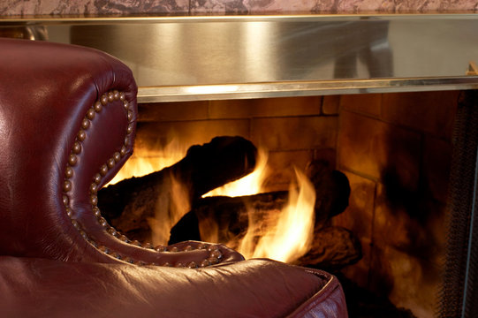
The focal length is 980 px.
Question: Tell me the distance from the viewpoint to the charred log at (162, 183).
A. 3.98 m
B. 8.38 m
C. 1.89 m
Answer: C.

